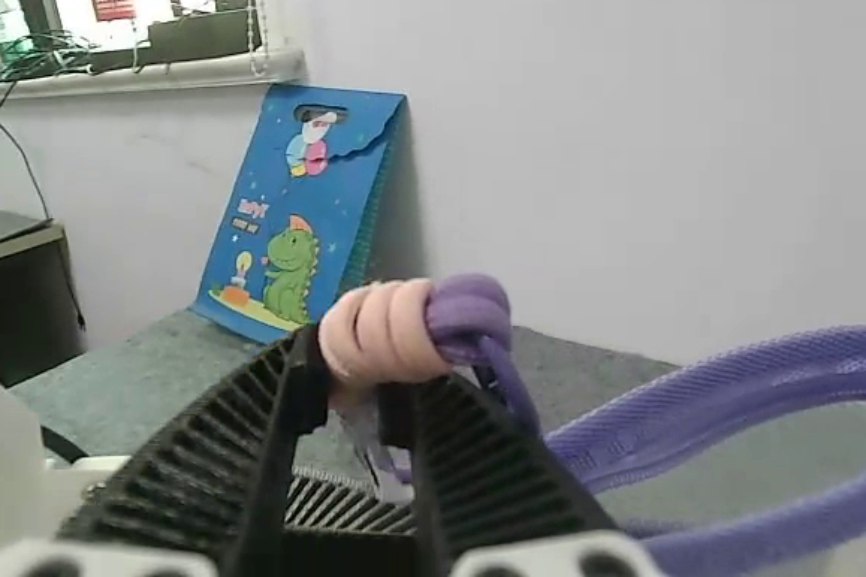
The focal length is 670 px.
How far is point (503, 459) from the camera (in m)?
0.092
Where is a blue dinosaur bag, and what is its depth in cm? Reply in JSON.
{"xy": [304, 210], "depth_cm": 66.2}
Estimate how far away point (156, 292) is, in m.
0.999
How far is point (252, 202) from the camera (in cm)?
70.6
